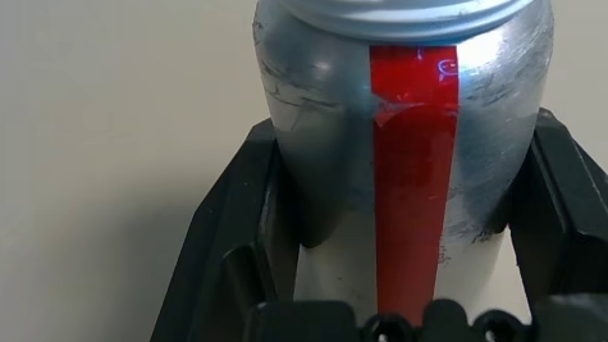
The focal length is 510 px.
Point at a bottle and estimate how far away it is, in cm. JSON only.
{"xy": [403, 94], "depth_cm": 7.1}
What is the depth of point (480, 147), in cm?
8.0
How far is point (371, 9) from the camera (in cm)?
6.7
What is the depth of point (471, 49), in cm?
7.1
